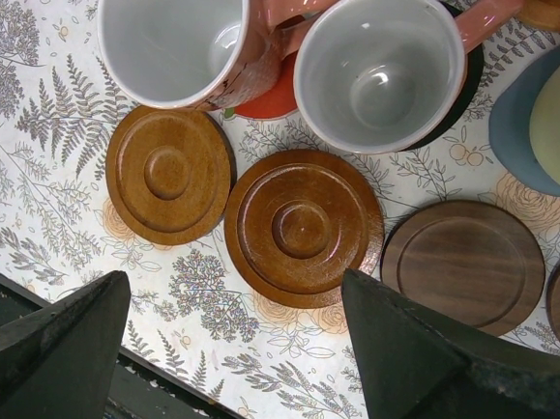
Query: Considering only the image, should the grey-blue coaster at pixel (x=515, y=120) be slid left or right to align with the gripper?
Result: left
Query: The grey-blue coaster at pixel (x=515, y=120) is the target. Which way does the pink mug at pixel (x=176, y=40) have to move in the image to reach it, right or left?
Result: right
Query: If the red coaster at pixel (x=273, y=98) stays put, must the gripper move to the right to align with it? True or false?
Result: True.
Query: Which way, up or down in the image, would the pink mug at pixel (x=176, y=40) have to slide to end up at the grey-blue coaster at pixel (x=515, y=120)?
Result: down
